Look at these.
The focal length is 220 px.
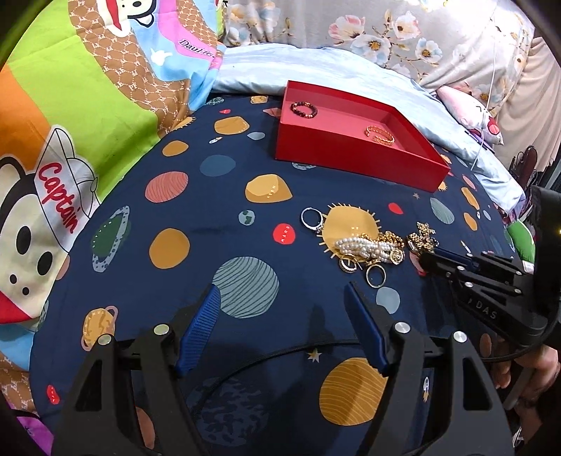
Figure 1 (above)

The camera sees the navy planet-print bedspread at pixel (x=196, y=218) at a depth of 7.0 in.
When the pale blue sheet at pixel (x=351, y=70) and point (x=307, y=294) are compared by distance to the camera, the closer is point (x=307, y=294).
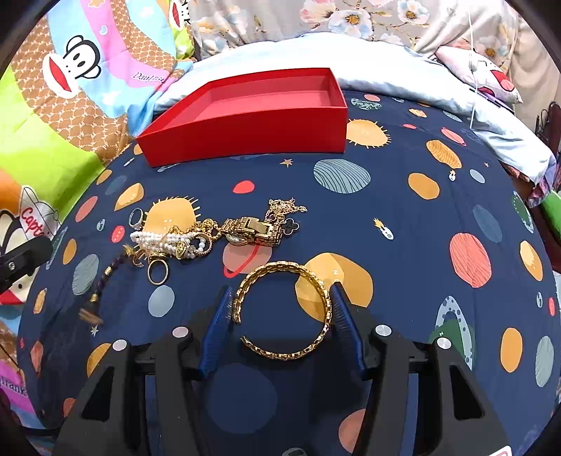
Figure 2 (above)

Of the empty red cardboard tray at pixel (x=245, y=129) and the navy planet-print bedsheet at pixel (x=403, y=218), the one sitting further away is the empty red cardboard tray.
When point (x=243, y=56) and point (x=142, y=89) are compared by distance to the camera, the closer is point (x=142, y=89).
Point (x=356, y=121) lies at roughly 9.7 in from the camera.
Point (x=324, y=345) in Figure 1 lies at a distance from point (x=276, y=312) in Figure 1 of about 1.6 in.
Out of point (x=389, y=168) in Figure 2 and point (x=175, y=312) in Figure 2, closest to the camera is point (x=175, y=312) in Figure 2.
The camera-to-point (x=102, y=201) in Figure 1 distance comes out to 7.0 in.
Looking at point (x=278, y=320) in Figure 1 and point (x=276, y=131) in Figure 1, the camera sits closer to point (x=278, y=320) in Figure 1.
